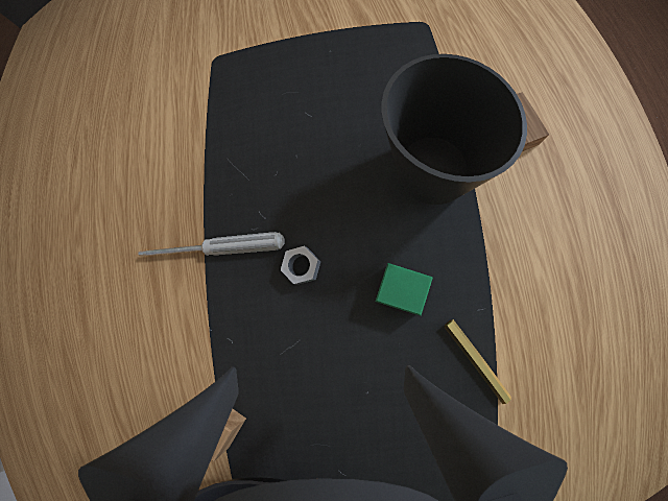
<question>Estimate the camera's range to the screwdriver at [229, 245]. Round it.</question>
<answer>Maybe 0.26 metres.</answer>
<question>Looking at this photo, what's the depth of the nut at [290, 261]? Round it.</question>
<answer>It's 0.26 metres away.</answer>
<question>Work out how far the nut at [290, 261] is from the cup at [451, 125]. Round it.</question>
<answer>It's about 0.16 metres.</answer>
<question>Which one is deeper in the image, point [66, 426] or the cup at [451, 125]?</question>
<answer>Point [66, 426].</answer>
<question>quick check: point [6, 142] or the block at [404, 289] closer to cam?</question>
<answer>The block at [404, 289], I think.</answer>
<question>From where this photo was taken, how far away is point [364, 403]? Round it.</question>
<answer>The depth is 0.24 metres.</answer>
